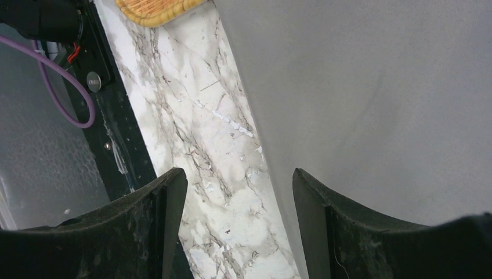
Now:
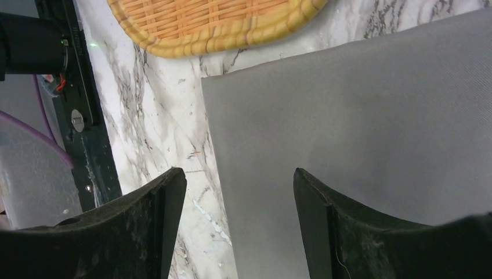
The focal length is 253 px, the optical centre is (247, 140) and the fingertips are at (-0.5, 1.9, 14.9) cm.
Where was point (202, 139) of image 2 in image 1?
[215, 55]
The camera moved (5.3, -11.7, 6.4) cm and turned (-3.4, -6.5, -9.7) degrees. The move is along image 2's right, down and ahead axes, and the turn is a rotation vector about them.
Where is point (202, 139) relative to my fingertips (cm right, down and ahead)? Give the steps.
Match in image 1: (215, 55)
Lens distortion: small
Corrected for the turn = (215, 55) rotated by (3.4, 6.5, 9.7) degrees = (260, 37)
Parallax in y = 37 - 139 = -102 px
Pixels from centre = 37 - 140 = -103 px
Depth = (focal length * move down - pixels from centre * move ahead) / parallax = (253 * (-11.7) - (-103) * 6.4) / (-102) = (-2960.1 - (-659.2)) / (-102) = -2300.9 / (-102) = 22.6 cm
Right of the camera = (x - centre x) * depth / focal length = (202 - 247) * 22.6 / 253 = -4.0 cm
Down from the camera = (y - centre y) * depth / focal length = (139 - 140) * 22.6 / 253 = -0.1 cm
Offset = (right, down, depth) - fingertips = (-4.0, -0.1, 22.6) - (-0.5, 1.9, 14.9) = (-3.5, -2.0, 7.7) cm
Between the fingers? no
